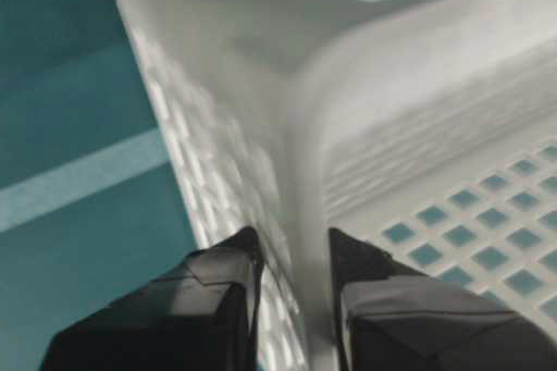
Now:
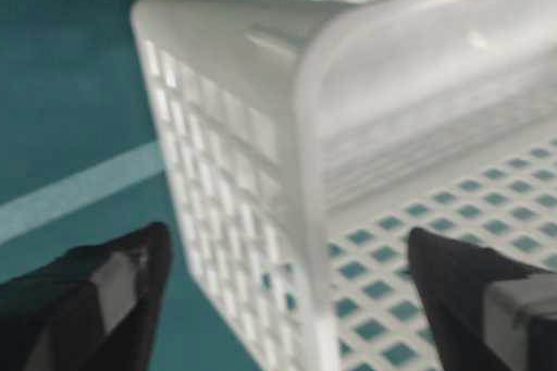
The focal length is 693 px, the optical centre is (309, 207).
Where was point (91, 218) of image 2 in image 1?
[84, 214]
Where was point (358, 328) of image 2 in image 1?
out of view
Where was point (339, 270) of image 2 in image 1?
hidden
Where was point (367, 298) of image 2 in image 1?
hidden
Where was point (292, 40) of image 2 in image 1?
moved
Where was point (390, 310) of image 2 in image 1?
hidden
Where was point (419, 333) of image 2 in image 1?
out of view
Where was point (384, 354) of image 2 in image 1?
out of view
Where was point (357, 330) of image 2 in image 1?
out of view
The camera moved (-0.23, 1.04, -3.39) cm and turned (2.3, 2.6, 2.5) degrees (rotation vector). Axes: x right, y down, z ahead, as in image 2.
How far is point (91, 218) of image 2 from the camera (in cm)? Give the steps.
In image 1: (84, 214)
Lens distortion: small
Without the rotation = (84, 214) rotated by (-2.3, -2.6, -2.5) degrees = (49, 253)
Disparity in x = 49 - 91 = -42 px
Pixels from centre = 49 - 309 = -260 px
Depth = (focal length * move right - pixels from centre * move ahead) / disparity = (693 * (-0.23) - (-260) * (-3.39)) / (-42) = (-159.39 - 881.4) / (-42) = -1040.79 / (-42) = 24.8 cm
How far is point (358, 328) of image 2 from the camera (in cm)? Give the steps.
In image 1: out of view, so can't triangulate
Depth by eye ≈ 24.4 cm
